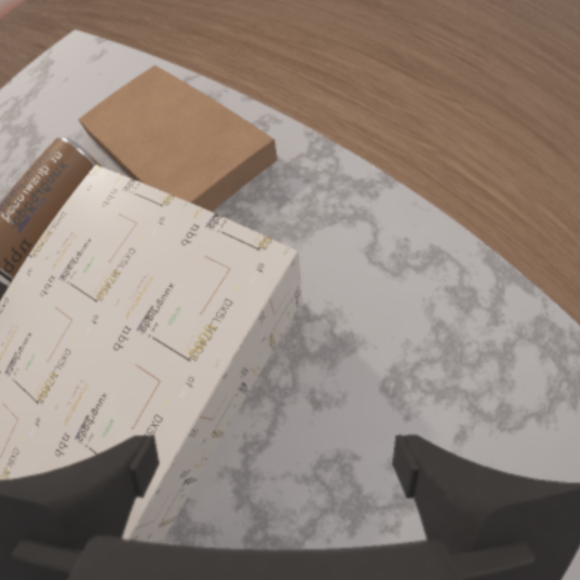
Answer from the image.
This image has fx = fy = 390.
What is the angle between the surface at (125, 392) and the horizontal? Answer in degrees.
0
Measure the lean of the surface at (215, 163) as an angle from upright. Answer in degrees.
90
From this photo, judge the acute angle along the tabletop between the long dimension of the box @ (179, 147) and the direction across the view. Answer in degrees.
46
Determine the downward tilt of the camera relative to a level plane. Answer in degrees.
68
